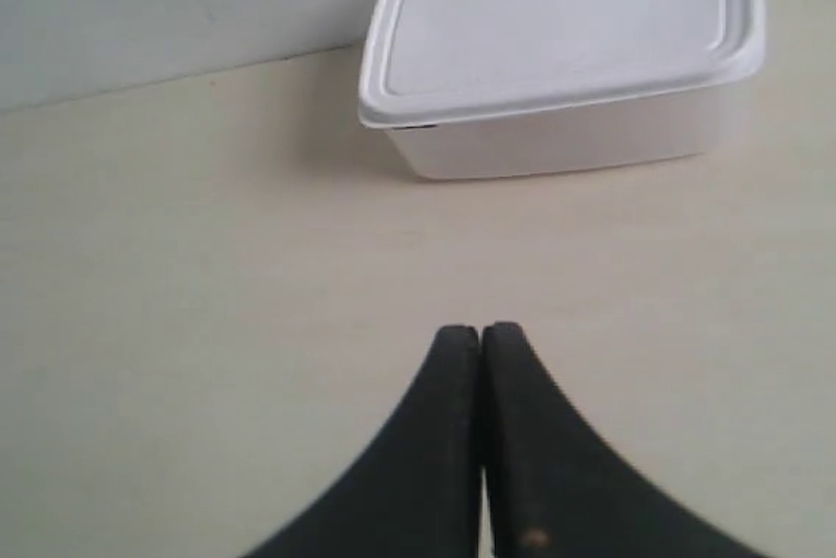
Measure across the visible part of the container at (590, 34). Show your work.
True size ≈ 18.5 cm
Edges: (362, 70), (762, 10)
Size in pixels = √((762 - 362)² + (70 - 10)²) = 404 px
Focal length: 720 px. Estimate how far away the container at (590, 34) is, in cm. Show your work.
Depth = focal length · true size / size in pixels = 720 · 18.5 / 404 = 33.0 cm
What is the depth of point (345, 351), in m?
0.35
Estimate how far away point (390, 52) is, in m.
0.37
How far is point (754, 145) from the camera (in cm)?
34.2
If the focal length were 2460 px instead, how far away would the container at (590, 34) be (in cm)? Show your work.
Depth = focal length · true size / size in pixels = 2460 · 18.5 / 404 = 112.6 cm
